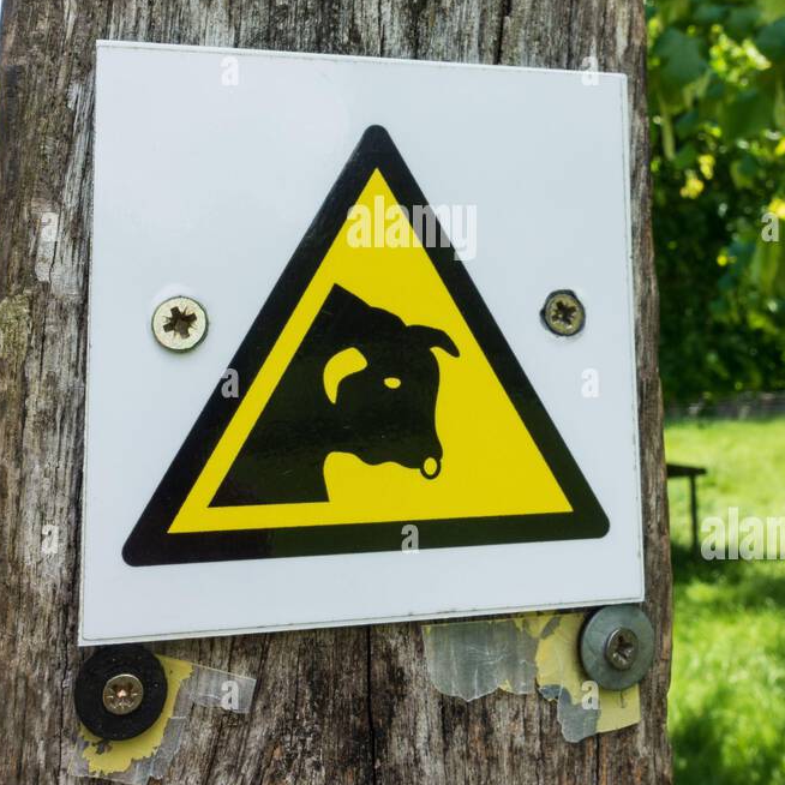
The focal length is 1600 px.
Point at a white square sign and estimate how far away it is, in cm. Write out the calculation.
Location: (357, 343)
Edge pixels: (327, 623), (387, 63)
Span in pixels = √((387 − 327)² + (623 − 63)²) = 563 px
Physical span ≈ 10.4 cm
Distance from the camera = focal length × physical span / span in pixels = 1600 × 10.4 / 563 = 29.6 cm
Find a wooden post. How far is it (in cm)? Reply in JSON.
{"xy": [348, 708], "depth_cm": 29.4}
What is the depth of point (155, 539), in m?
0.285
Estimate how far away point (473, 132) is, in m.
0.310
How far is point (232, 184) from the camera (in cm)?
29.5
